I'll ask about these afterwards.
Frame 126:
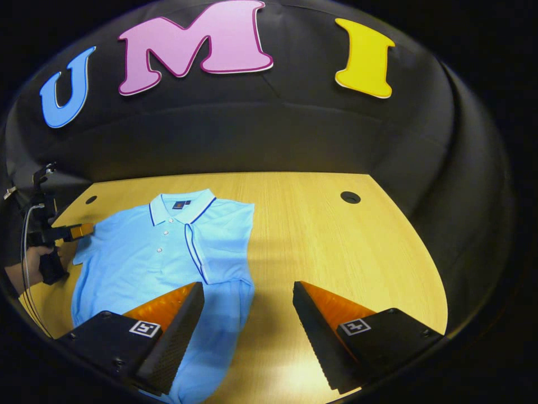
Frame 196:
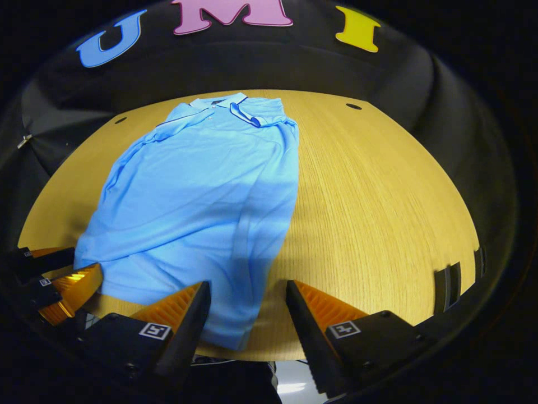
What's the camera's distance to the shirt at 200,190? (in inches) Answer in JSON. {"result_in": 8.0}
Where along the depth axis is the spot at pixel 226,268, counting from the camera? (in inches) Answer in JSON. {"result_in": 5.7}
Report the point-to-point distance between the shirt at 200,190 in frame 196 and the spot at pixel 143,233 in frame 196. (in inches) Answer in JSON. {"result_in": 3.5}
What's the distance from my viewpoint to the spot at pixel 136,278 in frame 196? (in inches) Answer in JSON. {"result_in": 4.9}
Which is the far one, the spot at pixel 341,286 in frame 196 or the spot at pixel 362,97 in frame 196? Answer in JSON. {"result": "spot at pixel 362,97 in frame 196"}
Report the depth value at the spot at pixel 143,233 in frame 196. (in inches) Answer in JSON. {"result_in": 6.1}
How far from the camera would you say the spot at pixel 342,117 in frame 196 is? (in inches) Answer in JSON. {"result_in": 15.0}
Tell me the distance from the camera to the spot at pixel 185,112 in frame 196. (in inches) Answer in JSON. {"result_in": 14.9}
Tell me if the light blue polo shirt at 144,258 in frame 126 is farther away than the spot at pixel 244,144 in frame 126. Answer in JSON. {"result": false}
